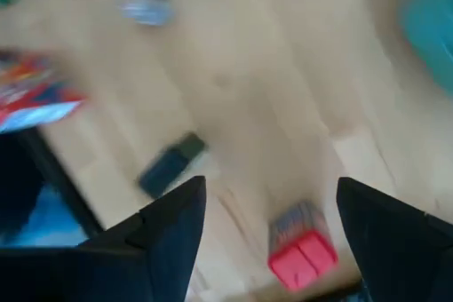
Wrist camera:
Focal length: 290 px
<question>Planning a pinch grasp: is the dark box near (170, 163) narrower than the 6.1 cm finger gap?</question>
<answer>Yep.</answer>
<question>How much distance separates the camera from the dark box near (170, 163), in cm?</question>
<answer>28.3 cm.</answer>
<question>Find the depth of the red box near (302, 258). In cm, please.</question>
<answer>29.2 cm.</answer>
